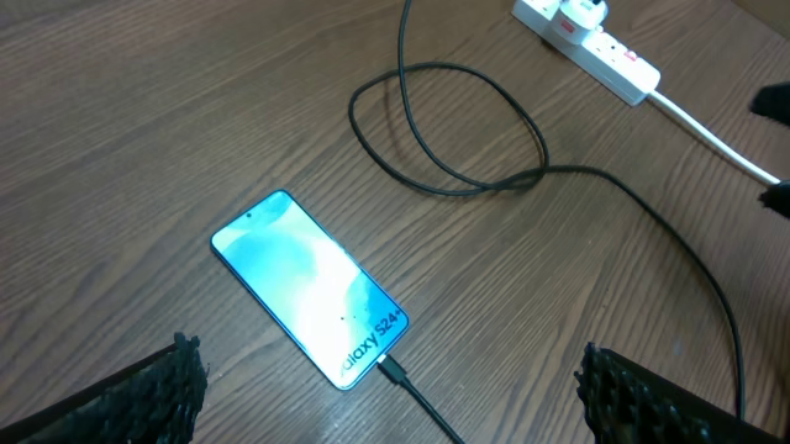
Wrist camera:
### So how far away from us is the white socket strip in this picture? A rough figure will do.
approximately 19 in

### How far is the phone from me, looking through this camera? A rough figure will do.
approximately 12 in

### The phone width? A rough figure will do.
approximately 3 in

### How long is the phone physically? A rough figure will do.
approximately 6 in

